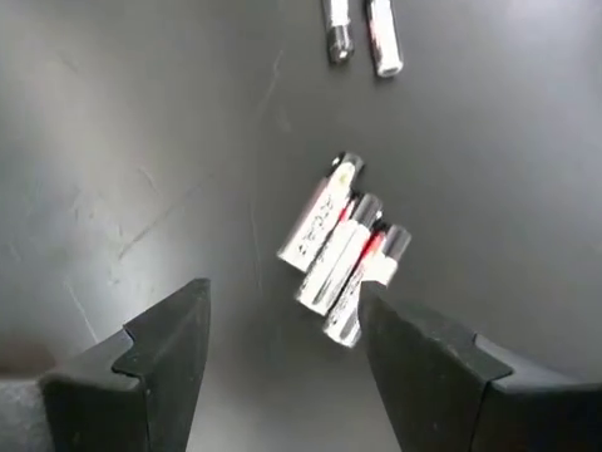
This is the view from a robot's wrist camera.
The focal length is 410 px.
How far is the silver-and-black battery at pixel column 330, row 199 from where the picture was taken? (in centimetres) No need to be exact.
Around 18 cm

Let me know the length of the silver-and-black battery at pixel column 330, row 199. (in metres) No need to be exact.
Around 0.06 m

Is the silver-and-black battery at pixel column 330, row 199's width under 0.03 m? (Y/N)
Y

